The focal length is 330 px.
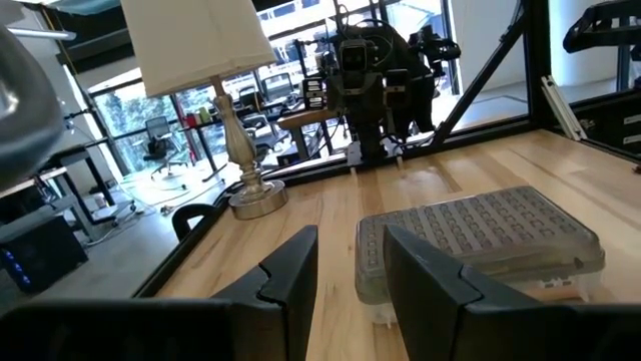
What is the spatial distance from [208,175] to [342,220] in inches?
156.98

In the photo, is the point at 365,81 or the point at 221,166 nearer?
the point at 365,81

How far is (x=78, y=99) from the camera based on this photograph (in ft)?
14.15

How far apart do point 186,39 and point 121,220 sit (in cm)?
388.8

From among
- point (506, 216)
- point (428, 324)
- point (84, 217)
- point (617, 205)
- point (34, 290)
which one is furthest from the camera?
point (84, 217)

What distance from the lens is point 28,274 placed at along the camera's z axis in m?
2.59

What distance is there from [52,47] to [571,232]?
566.7 cm

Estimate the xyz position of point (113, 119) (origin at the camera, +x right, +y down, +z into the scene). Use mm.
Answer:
(-2870, -878, 4410)

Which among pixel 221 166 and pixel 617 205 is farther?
pixel 221 166

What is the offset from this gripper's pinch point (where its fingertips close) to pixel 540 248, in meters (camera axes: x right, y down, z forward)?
(0.169, 0.034, 0.156)

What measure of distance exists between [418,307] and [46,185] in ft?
13.54

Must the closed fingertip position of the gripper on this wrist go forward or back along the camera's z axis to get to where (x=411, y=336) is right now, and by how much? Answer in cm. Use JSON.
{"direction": "back", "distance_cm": 2.7}

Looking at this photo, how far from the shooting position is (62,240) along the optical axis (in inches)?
111.47

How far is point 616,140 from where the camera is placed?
662 mm

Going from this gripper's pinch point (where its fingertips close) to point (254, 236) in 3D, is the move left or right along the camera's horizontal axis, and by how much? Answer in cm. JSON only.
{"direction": "left", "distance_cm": 13.3}

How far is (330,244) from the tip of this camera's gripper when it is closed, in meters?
0.38

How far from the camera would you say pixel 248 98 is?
12.034 ft

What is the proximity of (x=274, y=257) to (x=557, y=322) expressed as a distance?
0.189 feet

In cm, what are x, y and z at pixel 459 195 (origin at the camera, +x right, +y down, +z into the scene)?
(21.8, 1.8, 51.8)

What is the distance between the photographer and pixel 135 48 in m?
0.53

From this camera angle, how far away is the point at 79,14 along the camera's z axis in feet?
13.87

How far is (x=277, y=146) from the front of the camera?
3310 mm

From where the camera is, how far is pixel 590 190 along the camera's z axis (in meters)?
0.43

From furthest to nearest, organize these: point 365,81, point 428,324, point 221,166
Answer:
1. point 221,166
2. point 365,81
3. point 428,324

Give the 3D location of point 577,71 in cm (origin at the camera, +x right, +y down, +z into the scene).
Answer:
(302.3, -133.2, 380.9)

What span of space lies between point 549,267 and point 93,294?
2905mm
